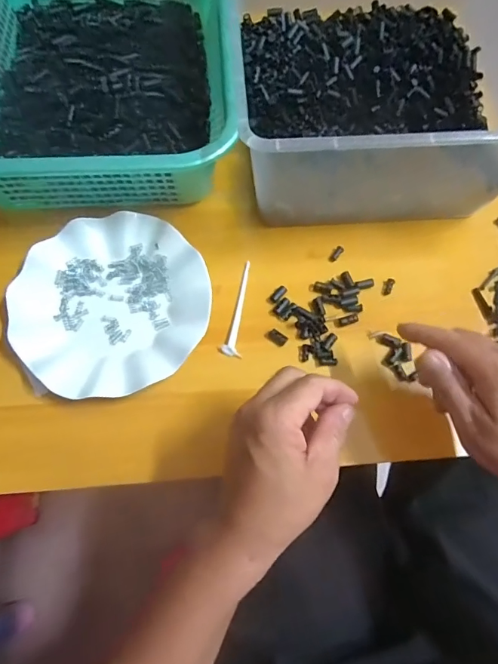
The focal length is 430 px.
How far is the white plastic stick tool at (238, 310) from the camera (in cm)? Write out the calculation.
Edges: (246, 262), (236, 358)
Physical size parallel to the image plane ≈ 9.6 cm
Size in pixels = √((246 − 236)² + (358 − 262)²) = 97 px
Depth = focal length × physical size / size in pixels = 430 × 9.6 / 97 = 42.6 cm
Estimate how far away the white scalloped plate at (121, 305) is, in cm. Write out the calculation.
Edges: (5, 305), (211, 305)
Physical size parallel to the image plane ≈ 20.0 cm
Size in pixels = 211 − 5 = 206 px
Depth = focal length × physical size / size in pixels = 430 × 20.0 / 206 = 41.7 cm
